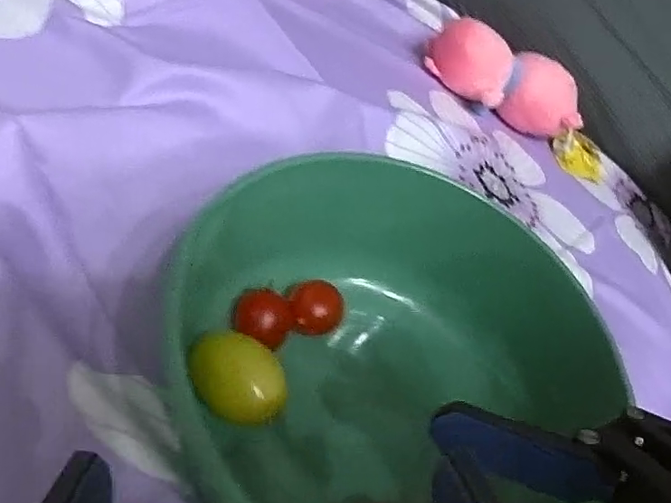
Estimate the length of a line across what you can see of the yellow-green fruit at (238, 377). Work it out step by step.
Actual span ~ 4.5 cm
Edge pixels: (200, 339), (276, 415)
Span in the image = sqrt((276 - 200)**2 + (415 - 339)**2) = 107 px
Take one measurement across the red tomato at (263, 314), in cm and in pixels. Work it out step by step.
Actual span ~ 2.7 cm
Edge pixels: (237, 300), (289, 329)
Span in the image = sqrt((289 - 237)**2 + (329 - 300)**2) = 60 px
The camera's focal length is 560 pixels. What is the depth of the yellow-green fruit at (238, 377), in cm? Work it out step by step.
Depth = focal length * actual span / span in the image = 560 * 4.5 / 107 = 23.6 cm
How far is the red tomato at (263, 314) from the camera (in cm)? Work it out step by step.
Depth = focal length * actual span / span in the image = 560 * 2.7 / 60 = 25.2 cm
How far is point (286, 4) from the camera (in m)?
0.505
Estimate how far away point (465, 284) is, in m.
0.288
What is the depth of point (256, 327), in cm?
25.1
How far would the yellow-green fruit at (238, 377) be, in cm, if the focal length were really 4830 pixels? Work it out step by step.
Depth = focal length * actual span / span in the image = 4830 * 4.5 / 107 = 203.1 cm
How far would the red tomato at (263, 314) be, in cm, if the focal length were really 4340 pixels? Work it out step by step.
Depth = focal length * actual span / span in the image = 4340 * 2.7 / 60 = 195.3 cm
